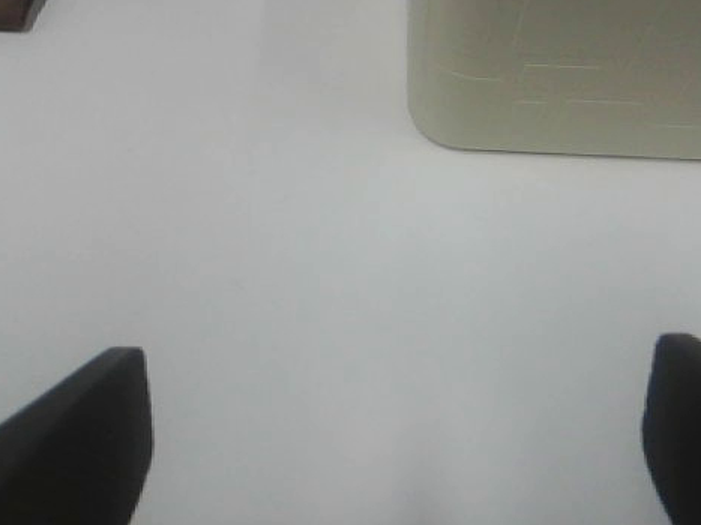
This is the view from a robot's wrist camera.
Q1. If I'm looking through this camera, how far away is the spot at pixel (59, 245)?
(A) 38.5 cm (B) 59.6 cm
A1. A

Q2. Tell me the distance between the camera and the spot at pixel (488, 324).
(A) 36.6 cm (B) 22.1 cm (C) 60.6 cm (D) 13.4 cm
A2. A

Q3. Say which is nearer to the lens: the spot at pixel (668, 504) or the spot at pixel (285, 312).
(A) the spot at pixel (285, 312) (B) the spot at pixel (668, 504)
A3. B

Q4. How far from the spot at pixel (59, 245) is the spot at pixel (488, 324)?
(A) 32.1 cm (B) 21.6 cm
A4. B

Q5. The spot at pixel (74, 408) or the spot at pixel (523, 500), farther from camera?
(A) the spot at pixel (74, 408) (B) the spot at pixel (523, 500)
A5. B

Q6. If you stretched a string from the spot at pixel (367, 485) straight to the spot at pixel (668, 504), how long would it be?
(A) 10.4 cm (B) 22.7 cm
A6. B

Q7. How far is the spot at pixel (367, 485) from me, looking through this camera?
(A) 33.0 cm (B) 59.9 cm
A7. A

